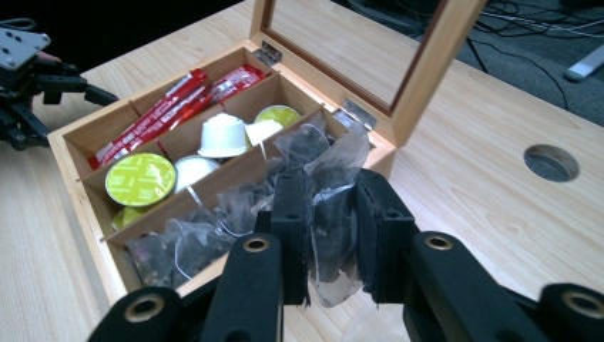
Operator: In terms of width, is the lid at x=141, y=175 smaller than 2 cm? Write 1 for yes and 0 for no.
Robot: 0
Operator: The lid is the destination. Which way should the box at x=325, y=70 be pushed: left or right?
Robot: Left.
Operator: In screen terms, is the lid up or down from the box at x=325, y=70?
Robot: Down.
